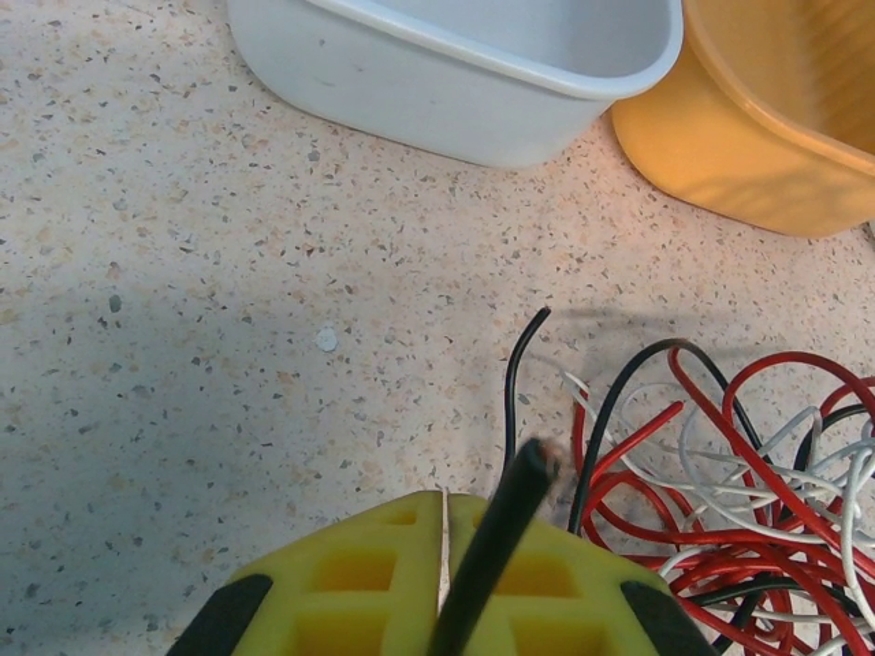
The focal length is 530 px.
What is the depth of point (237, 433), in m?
0.158
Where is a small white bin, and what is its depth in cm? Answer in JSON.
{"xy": [494, 82], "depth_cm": 16.1}
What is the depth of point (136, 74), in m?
0.185
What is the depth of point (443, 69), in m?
0.158
